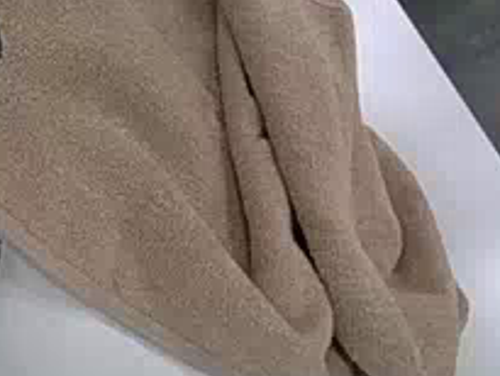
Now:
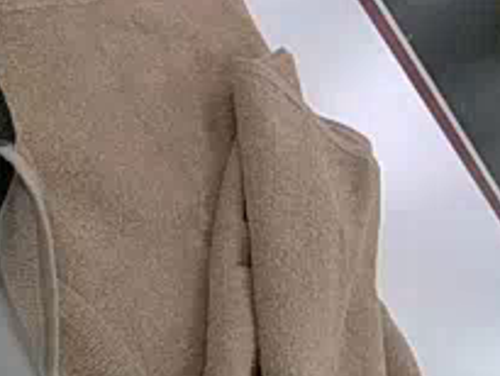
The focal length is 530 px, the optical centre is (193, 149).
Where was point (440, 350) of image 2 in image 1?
hidden
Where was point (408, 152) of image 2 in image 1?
[380, 39]
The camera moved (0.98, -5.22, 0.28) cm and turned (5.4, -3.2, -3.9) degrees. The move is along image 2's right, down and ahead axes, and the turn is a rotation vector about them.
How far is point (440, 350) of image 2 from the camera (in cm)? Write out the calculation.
Match in image 1: hidden, so can't triangulate
Depth: about 44.2 cm
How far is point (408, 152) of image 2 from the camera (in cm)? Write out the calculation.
Match in image 1: (380, 39)
Lens distortion: small
Without the rotation = (380, 39) rotated by (-5.4, 3.2, 3.9) degrees = (417, 102)
Disparity in y = 102 - 152 = -50 px
Pixels from centre = 102 - 149 = -47 px
Depth = (focal length * move down - pixels from centre * move ahead) / disparity = (530 * (-5.22) - (-47) * 0.28) / (-50) = (-2766.6 - (-13.16)) / (-50) = -2753.44 / (-50) = 55.1 cm
